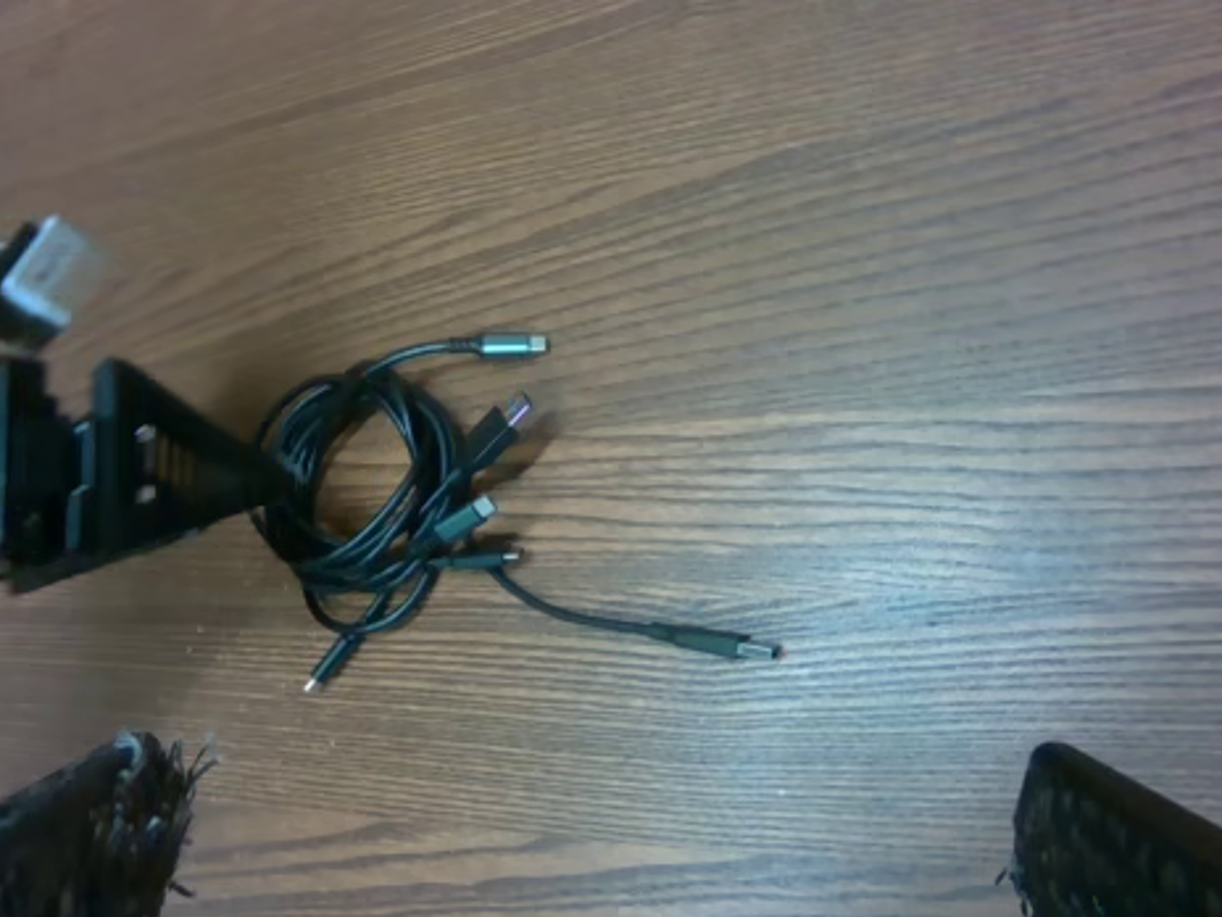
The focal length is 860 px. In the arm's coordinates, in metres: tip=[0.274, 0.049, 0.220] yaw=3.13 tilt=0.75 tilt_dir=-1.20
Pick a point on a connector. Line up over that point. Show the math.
Connector: at (499, 343)
Spot straight below the gripper: (827, 725)
Offset right in the image ≈ -0.134 m
Offset up in the image ≈ 0.162 m
Image right, in the arm's axes = (cos(yaw), sin(yaw)) = (cos(3.13), sin(3.13)) = (-1.000, 0.012)
Image up, in the arm's axes = (-sin(yaw), cos(yaw)) = (-0.012, -1.000)
Move = offset right × image right + offset up × image up = -0.134 × (-1.000, 0.012) + 0.162 × (-0.012, -1.000) = (0.132, -0.164) m
Target = tip + move = (0.274, 0.049) + (0.132, -0.164) = (0.406, -0.115) m
Distance to move = √(0.132² + (-0.164)²) = 0.211 m
Lined up before the move (within 0.02 m)? 0.211 ≥ 0.02, so no
